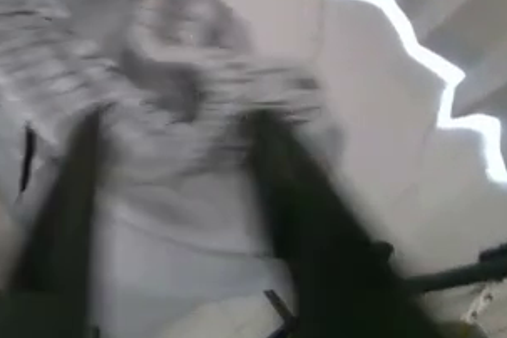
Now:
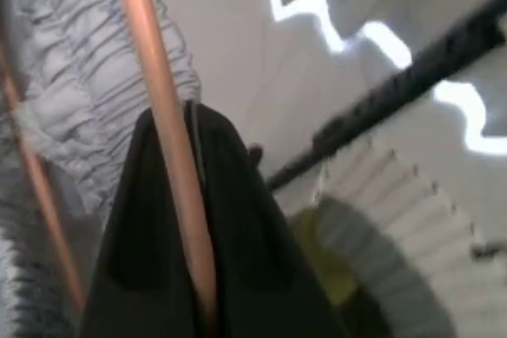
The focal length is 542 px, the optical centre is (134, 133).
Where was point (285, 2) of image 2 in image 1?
[455, 114]
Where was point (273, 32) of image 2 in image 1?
[435, 139]
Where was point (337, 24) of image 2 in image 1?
[506, 155]
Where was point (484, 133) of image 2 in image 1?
out of view
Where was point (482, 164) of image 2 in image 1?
out of view
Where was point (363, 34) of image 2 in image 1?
out of view
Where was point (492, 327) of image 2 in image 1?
out of view
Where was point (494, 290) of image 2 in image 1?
out of view
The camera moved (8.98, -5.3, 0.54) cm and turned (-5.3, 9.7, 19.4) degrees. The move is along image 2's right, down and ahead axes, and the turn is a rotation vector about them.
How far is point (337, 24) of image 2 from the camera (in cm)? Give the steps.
Same point in image 1: (506, 155)
Lens distortion: too large to triangulate
Estimated depth ~ 133.6 cm
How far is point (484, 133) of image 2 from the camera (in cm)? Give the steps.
Same point in image 1: out of view, so can't triangulate
Estimated depth ~ 132.5 cm
